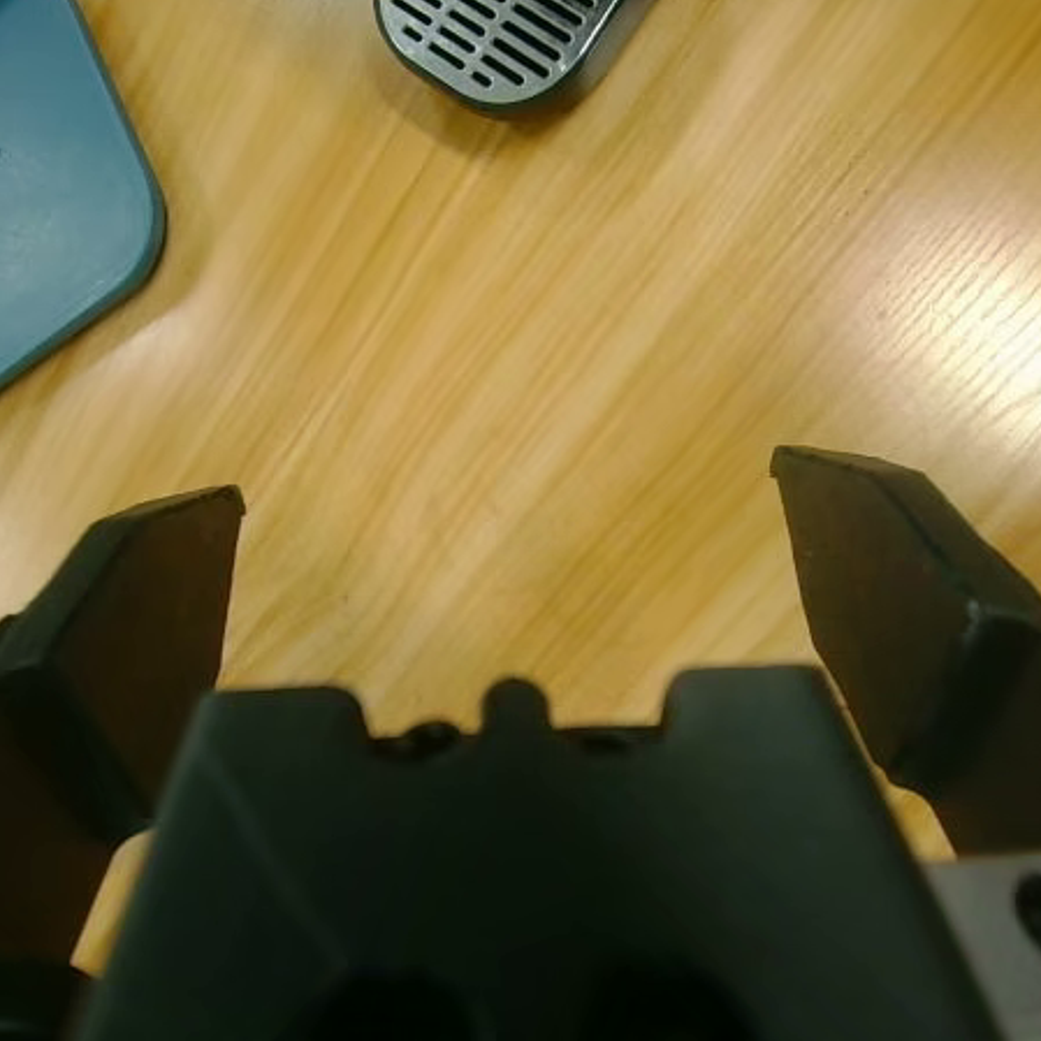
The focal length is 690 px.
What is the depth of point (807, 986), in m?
0.039
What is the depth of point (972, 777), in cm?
7.8
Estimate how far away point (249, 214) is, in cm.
28.1
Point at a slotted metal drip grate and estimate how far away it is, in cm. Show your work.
Position in the image: (508, 10)
Opposite edges: (379, 20), (636, 20)
Span in pixels = 636 - 379 = 257 px
Real span ~ 8.7 cm
Distance from the camera = focal length * real span / span in pixels = 690 * 8.7 / 257 = 23.4 cm
